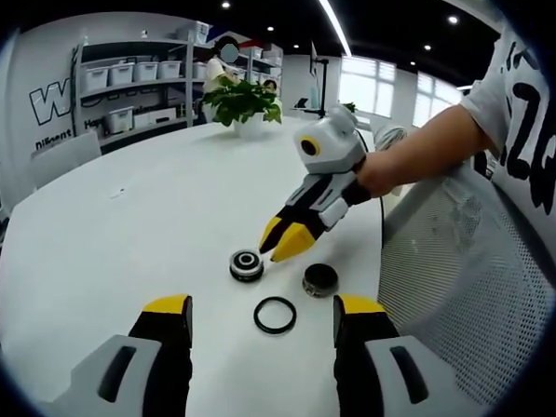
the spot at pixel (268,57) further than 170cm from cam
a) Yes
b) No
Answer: a)
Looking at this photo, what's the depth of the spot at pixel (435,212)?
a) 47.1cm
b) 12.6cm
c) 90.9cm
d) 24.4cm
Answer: d)
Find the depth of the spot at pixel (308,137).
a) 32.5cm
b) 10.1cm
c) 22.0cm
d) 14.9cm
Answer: c)
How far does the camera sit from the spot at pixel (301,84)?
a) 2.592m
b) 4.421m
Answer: b)
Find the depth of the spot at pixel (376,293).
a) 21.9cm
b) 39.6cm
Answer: a)
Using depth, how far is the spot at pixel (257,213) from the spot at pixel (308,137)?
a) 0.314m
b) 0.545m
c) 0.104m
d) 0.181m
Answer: d)
